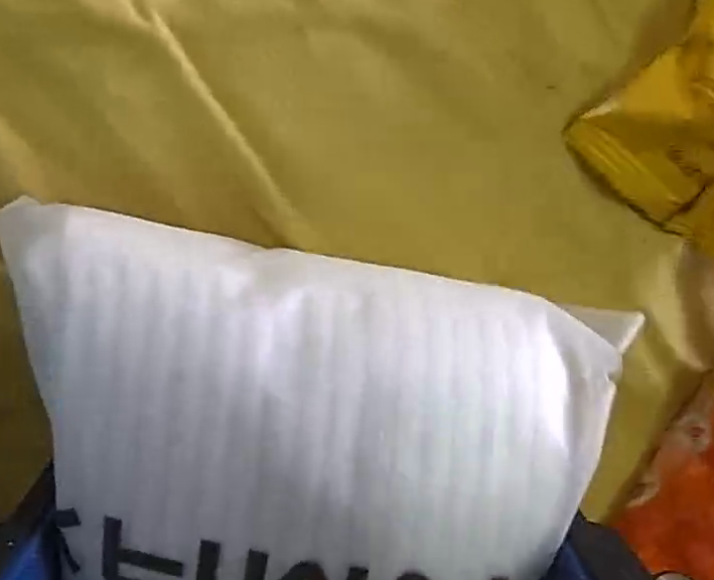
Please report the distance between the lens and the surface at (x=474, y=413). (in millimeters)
about 78 mm

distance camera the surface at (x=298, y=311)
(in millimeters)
about 75 mm

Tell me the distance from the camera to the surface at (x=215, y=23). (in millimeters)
about 88 mm

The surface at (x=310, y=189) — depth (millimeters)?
about 95 mm

